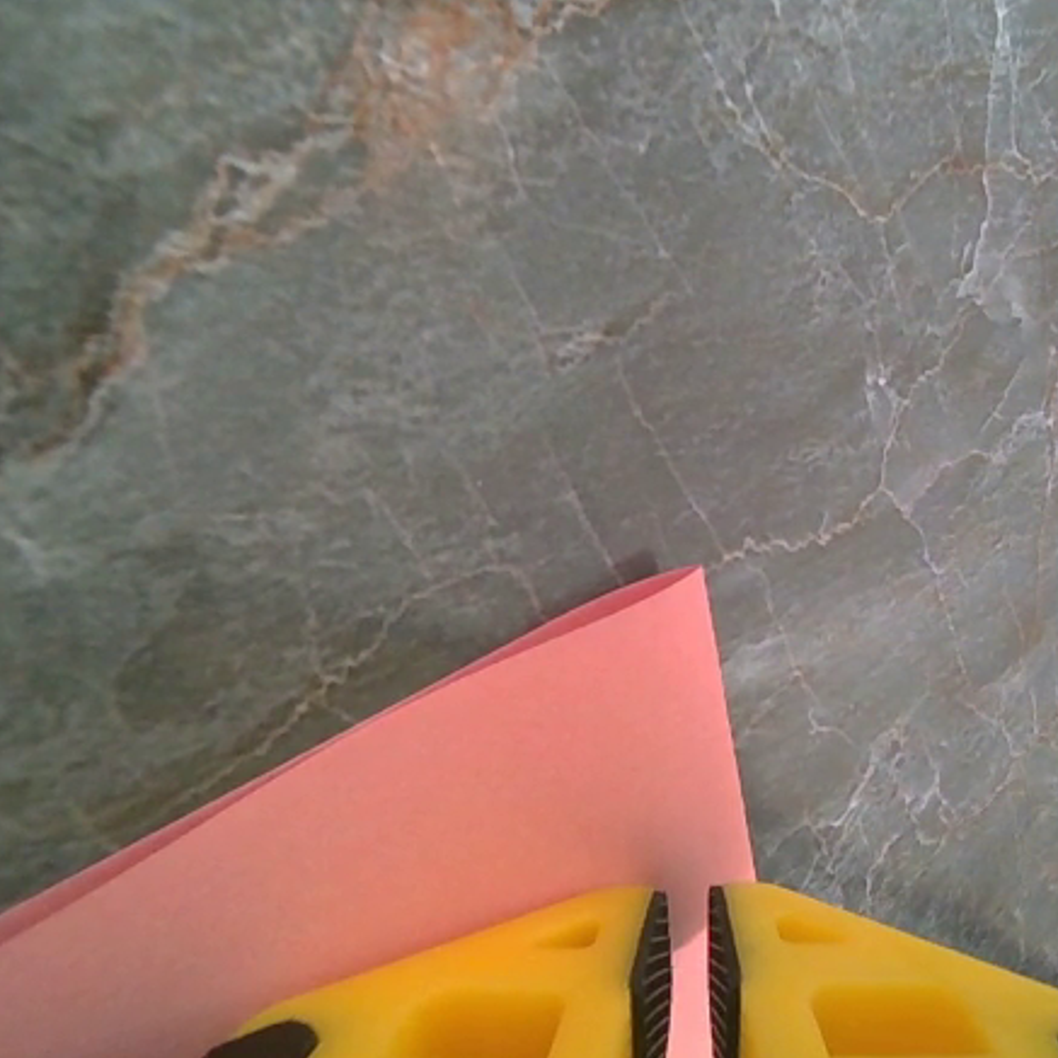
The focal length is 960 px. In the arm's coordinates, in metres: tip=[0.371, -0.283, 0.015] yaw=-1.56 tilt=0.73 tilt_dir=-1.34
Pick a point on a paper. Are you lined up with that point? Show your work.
Paper: at (567, 768)
Going straight down, the gripper lands at: (681, 922)
Error right in the picture ≈ -0.012 m
Error up in the picture ≈ 0.021 m
Picture right, in the arm's axes = (cos(yaw), sin(yaw)) = (cos(-1.56), sin(-1.56)) = (0.011, -1.000)
Picture up, in the arm's axes = (-sin(yaw), cos(yaw)) = (1.000, 0.011)
Move = error right · picture right + error up · picture up = -0.012 · (0.011, -1.000) + 0.021 · (1.000, 0.011) = (0.021, 0.012) m
Target = tip + move = (0.371, -0.283) + (0.021, 0.012) = (0.392, -0.271) m
Length of the move = √(0.021² + 0.012²) = 0.024 m
Lined up (within 0.02 m)? 0.024 ≥ 0.02, so no
